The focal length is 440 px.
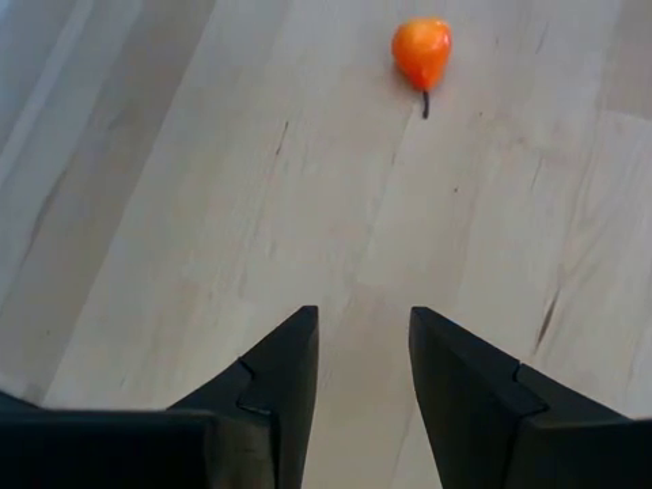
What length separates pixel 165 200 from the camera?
0.254m

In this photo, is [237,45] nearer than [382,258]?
No

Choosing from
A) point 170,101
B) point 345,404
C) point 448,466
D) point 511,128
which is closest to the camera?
point 448,466

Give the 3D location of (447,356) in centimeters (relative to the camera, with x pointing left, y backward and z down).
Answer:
(-2.2, -8.0, 2.0)

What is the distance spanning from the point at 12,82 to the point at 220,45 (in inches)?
5.49

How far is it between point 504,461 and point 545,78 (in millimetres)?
245

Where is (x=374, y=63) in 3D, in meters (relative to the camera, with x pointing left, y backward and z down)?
(-0.028, -0.260, -0.107)

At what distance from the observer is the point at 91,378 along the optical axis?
9.29 inches

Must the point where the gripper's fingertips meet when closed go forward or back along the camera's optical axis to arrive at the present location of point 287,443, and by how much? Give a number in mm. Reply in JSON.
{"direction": "back", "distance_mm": 43}

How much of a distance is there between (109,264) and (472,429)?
9.13 inches

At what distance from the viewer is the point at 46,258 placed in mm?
253

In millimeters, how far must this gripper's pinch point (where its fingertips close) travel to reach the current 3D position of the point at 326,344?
124

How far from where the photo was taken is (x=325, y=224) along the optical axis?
24.2cm

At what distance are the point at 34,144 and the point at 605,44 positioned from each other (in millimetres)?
344

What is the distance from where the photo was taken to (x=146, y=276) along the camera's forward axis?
0.245 metres

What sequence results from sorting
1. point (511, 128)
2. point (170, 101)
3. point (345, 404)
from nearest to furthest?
point (345, 404)
point (511, 128)
point (170, 101)

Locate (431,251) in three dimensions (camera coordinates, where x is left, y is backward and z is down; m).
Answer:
(-0.056, -0.234, 0.004)

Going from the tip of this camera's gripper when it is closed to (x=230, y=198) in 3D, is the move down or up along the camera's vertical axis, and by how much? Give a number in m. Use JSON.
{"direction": "up", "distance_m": 0.046}

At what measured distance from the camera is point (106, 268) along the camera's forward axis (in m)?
0.248

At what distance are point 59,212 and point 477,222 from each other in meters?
0.241

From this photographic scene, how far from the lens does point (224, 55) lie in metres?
0.271

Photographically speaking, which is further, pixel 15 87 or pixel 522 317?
pixel 15 87

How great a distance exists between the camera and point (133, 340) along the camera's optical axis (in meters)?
0.238

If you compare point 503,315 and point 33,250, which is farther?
point 33,250

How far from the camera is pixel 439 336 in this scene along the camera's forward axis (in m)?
0.086

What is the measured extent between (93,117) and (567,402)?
29.3 cm

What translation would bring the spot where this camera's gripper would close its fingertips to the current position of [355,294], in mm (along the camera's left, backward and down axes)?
(-6, -123, 6)
